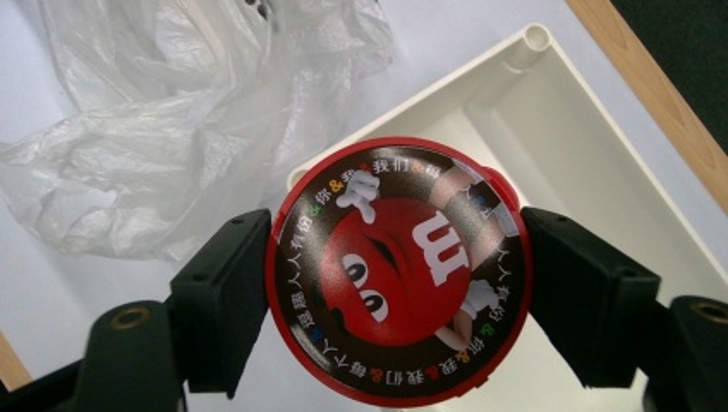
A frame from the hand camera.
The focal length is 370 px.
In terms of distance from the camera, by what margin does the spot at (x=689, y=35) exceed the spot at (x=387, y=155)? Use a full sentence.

Taking the spot at (x=387, y=155) as the reference, the spot at (x=689, y=35) is farther away by 108.8 centimeters.

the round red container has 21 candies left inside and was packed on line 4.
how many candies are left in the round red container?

21 candies

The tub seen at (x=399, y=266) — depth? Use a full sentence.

From the lens, the tub seen at (x=399, y=266) is about 8.6 centimeters away.

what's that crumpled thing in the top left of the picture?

it's a clear plastic bag.

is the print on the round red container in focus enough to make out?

yes, the print is fairly sharp and easy to make out.

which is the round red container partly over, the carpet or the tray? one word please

tray

